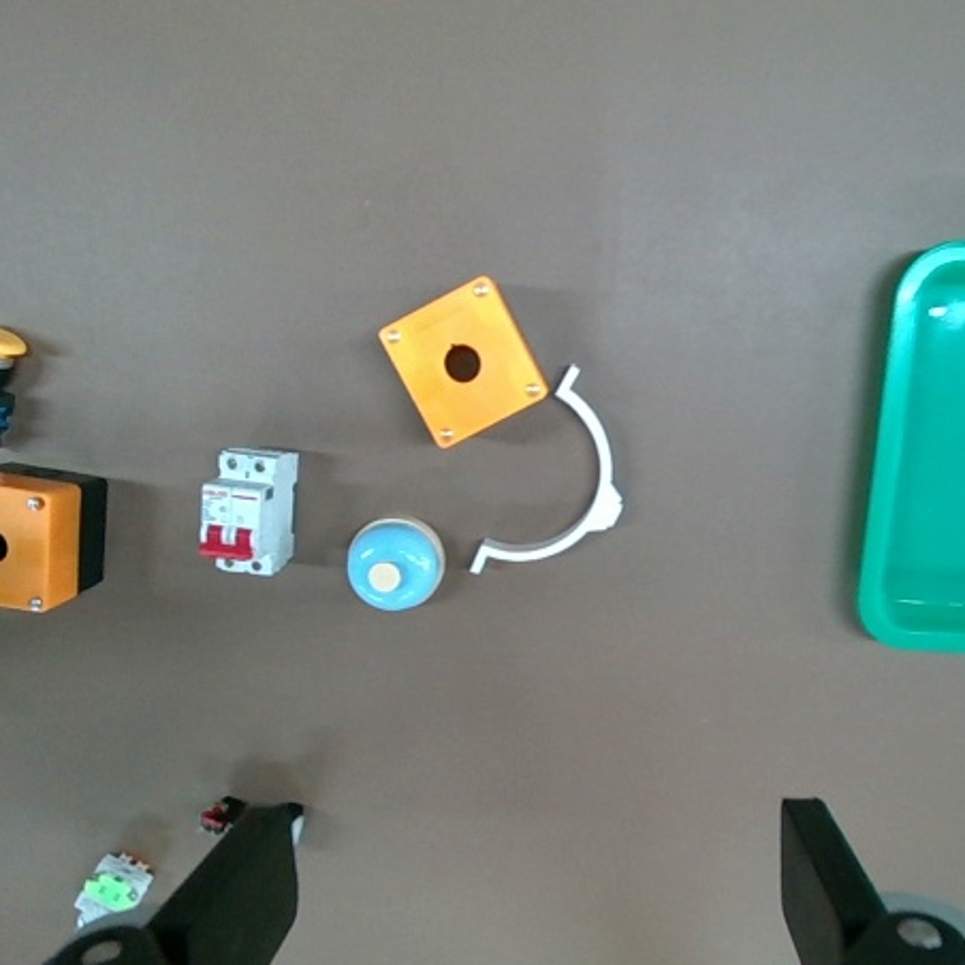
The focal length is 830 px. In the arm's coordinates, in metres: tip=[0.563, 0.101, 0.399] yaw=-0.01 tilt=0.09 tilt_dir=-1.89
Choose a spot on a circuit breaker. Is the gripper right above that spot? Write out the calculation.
Circuit breaker: at (248, 502)
Going straight down, the gripper lands at: (585, 486)
Gap right in the picture ~ -0.202 m
Gap up in the picture ~ 0.003 m
Picture right, in the arm's axes = (cos(yaw), sin(yaw)) = (cos(-0.01), sin(-0.01)) = (1.000, -0.010)
Picture up, in the arm's axes = (-sin(yaw), cos(yaw)) = (0.010, 1.000)
Move = gap right * picture right + gap up * picture up = -0.202 * (1.000, -0.010) + 0.003 * (0.010, 1.000) = (-0.202, 0.005) m
New position = tip + move = (0.563, 0.101) + (-0.202, 0.005) = (0.361, 0.106) m
Distance to move = sqrt((-0.202)**2 + 0.005**2) = 0.202 m
Lined up (within 0.02 m)? 0.202 >= 0.02, so no
